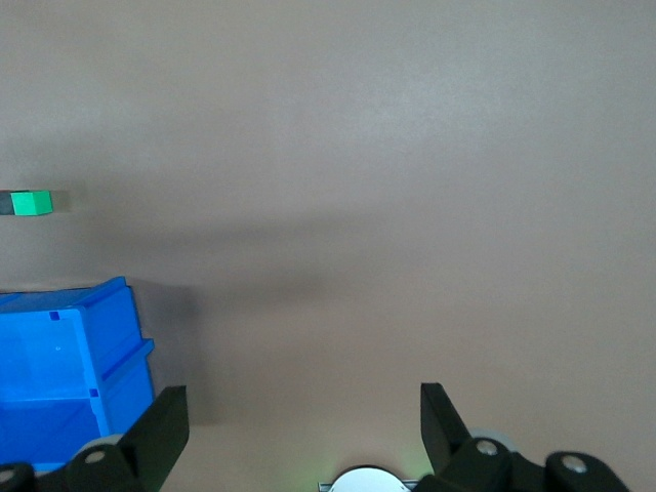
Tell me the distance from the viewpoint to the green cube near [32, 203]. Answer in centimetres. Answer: 60.7
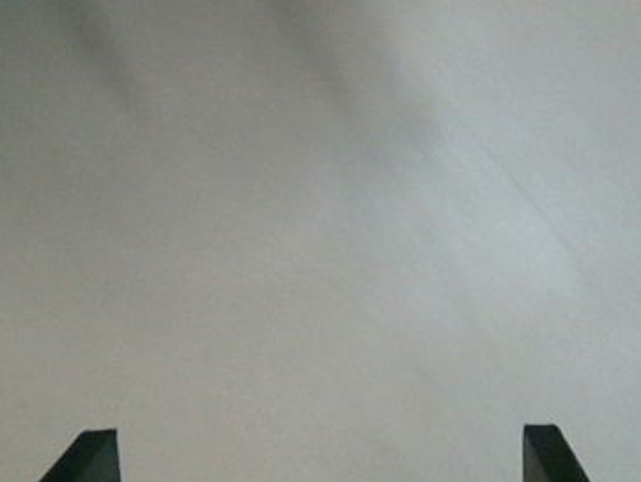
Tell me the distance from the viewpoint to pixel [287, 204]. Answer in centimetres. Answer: 35.4
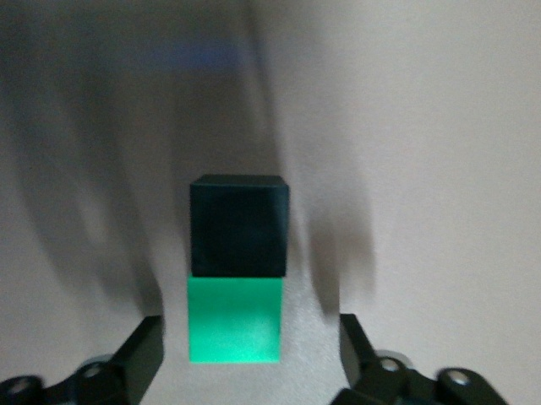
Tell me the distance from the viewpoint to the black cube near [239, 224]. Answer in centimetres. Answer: 11.9
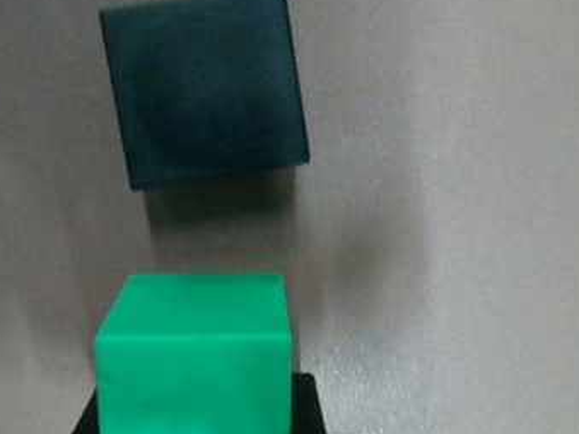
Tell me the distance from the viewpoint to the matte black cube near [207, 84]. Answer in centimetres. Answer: 12.6
